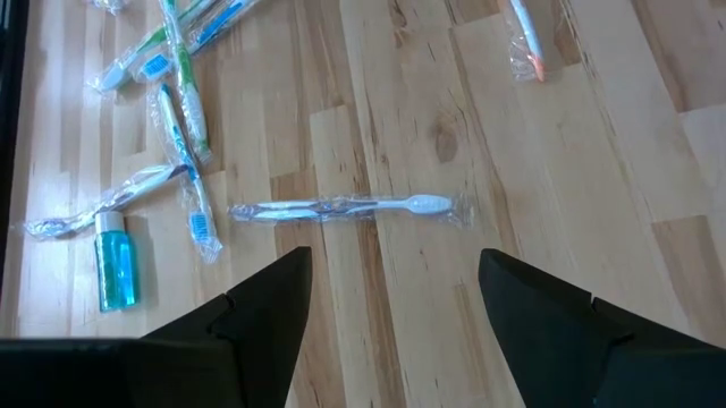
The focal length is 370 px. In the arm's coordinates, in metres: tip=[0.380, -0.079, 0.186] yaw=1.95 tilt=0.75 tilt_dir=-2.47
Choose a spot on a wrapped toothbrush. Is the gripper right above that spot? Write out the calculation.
Wrapped toothbrush: at (353, 209)
Where the gripper would land: (440, 315)
Offset right in the picture ~ -0.062 m
Offset up in the picture ~ 0.083 m
Picture right, in the arm's axes = (cos(yaw), sin(yaw)) = (cos(1.95), sin(1.95)) = (-0.370, 0.929)
Picture up, in the arm's axes = (-sin(yaw), cos(yaw)) = (-0.929, -0.370)
Move = offset right * picture right + offset up * picture up = -0.062 * (-0.370, 0.929) + 0.083 * (-0.929, -0.370) = (-0.054, -0.088) m
New position = tip + move = (0.380, -0.079) + (-0.054, -0.088) = (0.326, -0.167) m
Length of the move = sqrt((-0.054)**2 + (-0.088)**2) = 0.103 m
Lined up (within 0.02 m)? 0.103 >= 0.02, so no
